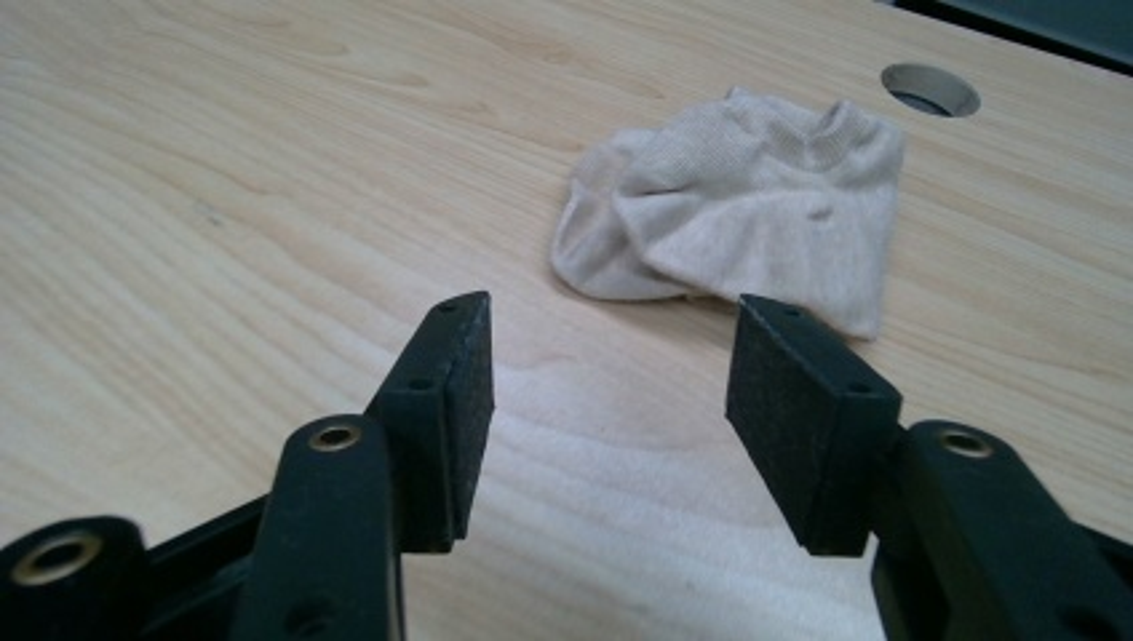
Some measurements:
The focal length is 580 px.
Operator: Would panning the wrist camera slightly right bring the beige sock at (741, 206) nearer the image centre?
Robot: Yes
Operator: If the left and right halves of the photo were swapped, would the beige sock at (741, 206) end up in the right half?
Robot: No
